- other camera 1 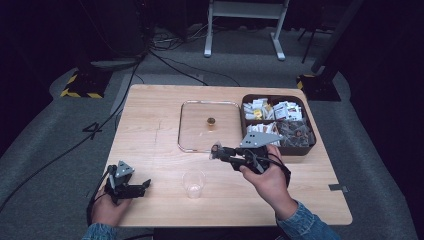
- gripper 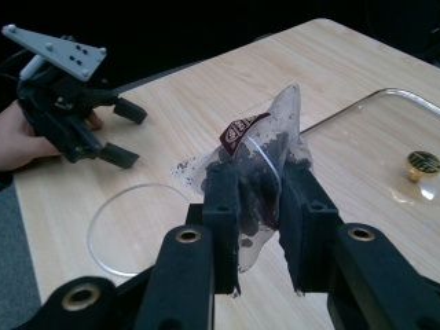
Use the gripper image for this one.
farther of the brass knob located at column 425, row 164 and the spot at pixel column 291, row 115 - the brass knob located at column 425, row 164
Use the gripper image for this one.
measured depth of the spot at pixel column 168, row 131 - 40.2 cm
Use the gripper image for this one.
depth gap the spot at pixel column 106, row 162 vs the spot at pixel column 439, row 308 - 32.7 cm
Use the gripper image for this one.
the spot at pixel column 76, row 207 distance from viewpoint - 33.2 cm
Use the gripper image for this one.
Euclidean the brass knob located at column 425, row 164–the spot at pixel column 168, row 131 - 30.1 cm
